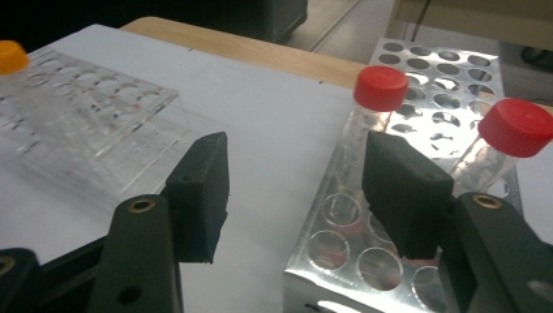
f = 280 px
required jaw opening for the red-capped tube near (380, 91) = 2.0 cm
closer one (the metal rack near (449, 84), the red-capped tube near (380, 91)) = The red-capped tube
